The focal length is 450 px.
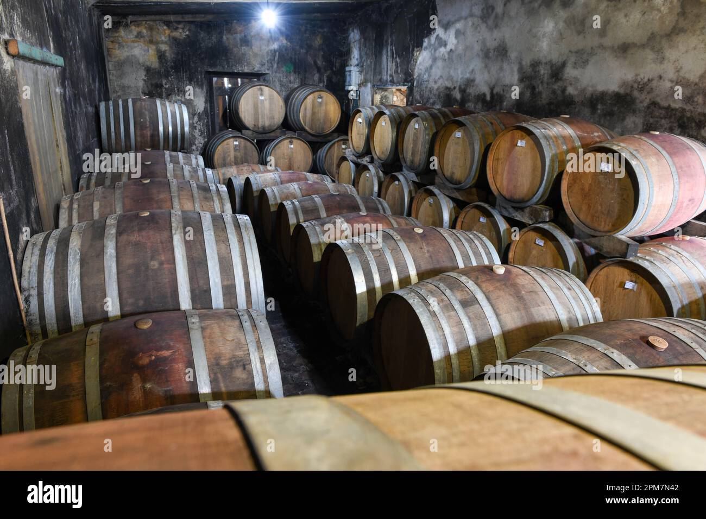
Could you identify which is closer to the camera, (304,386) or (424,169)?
(304,386)

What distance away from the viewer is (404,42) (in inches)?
360

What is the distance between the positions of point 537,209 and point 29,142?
14.6ft

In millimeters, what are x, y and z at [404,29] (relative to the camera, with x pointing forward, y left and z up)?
(9086, -1048, 4706)

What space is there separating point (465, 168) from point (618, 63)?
75.2 inches

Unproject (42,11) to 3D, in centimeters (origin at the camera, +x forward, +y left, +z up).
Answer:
(425, 297, 237)

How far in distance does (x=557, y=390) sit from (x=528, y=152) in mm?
3841

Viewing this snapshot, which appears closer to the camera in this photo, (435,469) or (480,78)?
(435,469)

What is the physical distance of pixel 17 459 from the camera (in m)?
0.66

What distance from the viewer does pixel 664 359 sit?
77.9 inches

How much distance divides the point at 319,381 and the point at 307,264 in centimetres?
125

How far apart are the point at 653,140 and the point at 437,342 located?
2.62 metres

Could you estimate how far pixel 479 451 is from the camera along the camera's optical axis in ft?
2.48

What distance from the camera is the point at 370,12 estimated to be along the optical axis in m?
10.4

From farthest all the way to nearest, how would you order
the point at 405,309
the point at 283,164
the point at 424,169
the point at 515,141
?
the point at 283,164 → the point at 424,169 → the point at 515,141 → the point at 405,309

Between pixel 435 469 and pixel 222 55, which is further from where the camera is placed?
pixel 222 55

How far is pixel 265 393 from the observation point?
6.89 feet

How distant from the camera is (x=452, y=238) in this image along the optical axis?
3.71m

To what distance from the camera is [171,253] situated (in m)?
2.83

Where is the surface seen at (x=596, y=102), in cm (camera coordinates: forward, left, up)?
(512, -280, 181)

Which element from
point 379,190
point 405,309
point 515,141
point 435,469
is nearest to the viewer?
point 435,469

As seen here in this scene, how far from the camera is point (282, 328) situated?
4.79 meters

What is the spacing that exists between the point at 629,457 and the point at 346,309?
10.1ft
